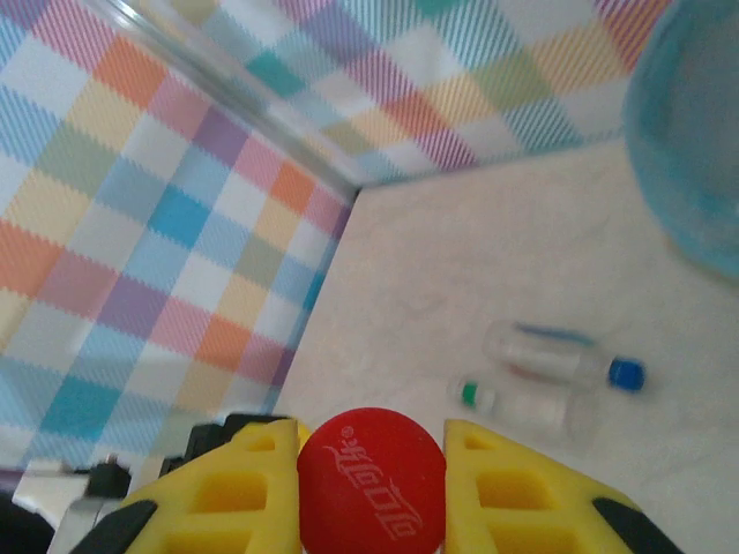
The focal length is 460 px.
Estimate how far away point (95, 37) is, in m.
0.71
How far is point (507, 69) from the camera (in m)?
0.59
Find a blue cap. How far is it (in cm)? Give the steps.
Pixel: (627, 372)
Endpoints: (625, 390), (628, 359)
Size in pixels = √((628 − 625)² + (390 − 359)²) = 31 px
Real size ≈ 2.9 cm
Depth = focal length × real size / size in pixels = 460 × 2.9 / 31 = 43.0 cm
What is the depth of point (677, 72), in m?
0.27
